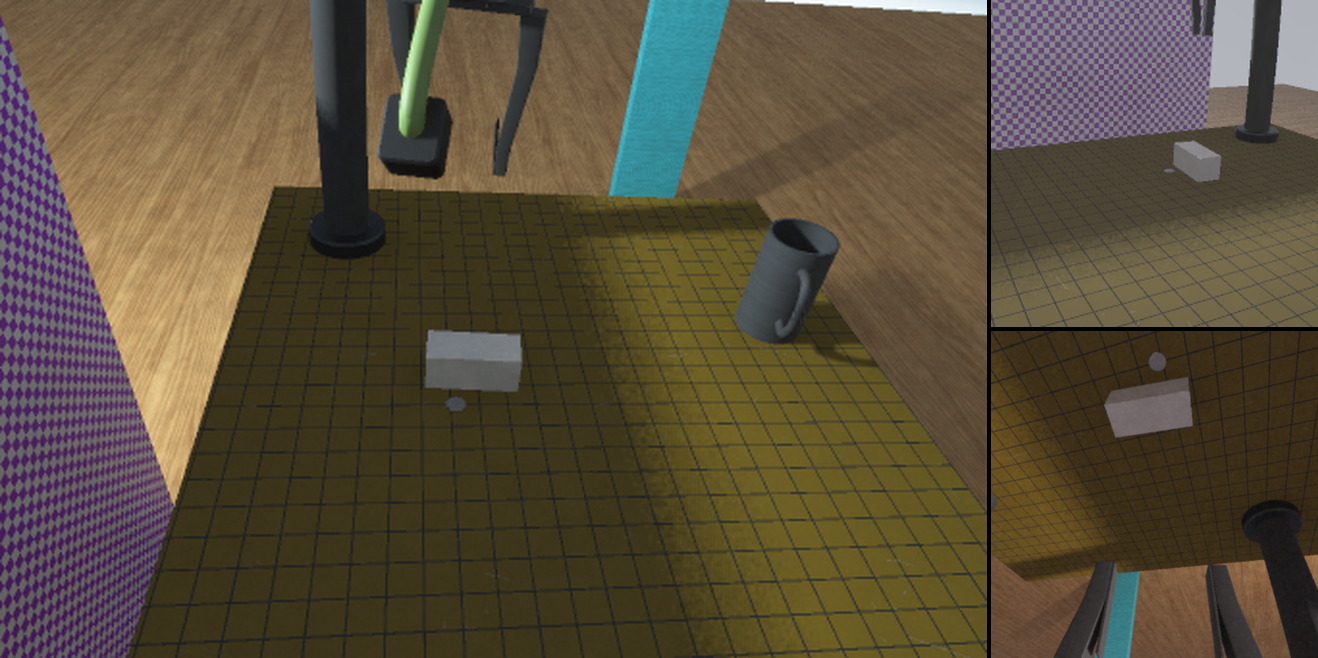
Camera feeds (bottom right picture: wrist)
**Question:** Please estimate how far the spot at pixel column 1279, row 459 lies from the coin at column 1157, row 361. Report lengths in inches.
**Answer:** 7.9 inches

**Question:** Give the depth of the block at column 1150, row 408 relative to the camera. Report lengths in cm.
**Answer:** 25.5 centimeters

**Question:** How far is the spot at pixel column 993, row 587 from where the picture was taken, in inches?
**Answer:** 91.6 inches

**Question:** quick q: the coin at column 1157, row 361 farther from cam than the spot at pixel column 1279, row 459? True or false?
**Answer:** false

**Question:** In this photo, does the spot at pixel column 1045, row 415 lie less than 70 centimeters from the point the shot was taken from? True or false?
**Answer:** true

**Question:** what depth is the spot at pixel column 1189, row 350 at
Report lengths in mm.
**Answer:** 252 millimeters

